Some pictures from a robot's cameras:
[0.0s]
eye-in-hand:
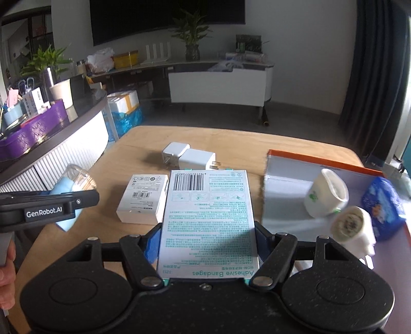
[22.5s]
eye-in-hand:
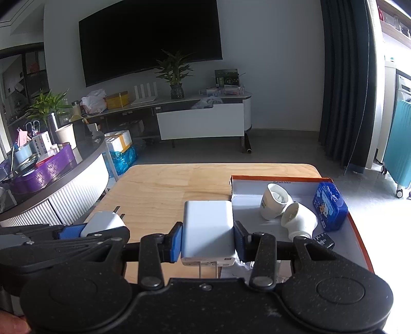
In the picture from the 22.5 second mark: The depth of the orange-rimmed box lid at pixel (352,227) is 23.8 cm.
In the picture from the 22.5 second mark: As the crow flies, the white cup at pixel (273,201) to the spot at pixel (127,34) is 176.0 cm.
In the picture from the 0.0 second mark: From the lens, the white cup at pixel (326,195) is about 19.5 cm away.
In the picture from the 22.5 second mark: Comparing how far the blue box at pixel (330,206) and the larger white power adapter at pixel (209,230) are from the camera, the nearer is the larger white power adapter.
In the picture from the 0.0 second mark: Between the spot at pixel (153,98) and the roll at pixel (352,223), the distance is 146.1 cm.
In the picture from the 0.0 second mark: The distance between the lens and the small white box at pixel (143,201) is 23.6 cm.
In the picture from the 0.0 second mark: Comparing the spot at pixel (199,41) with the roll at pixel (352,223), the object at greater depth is the spot at pixel (199,41).
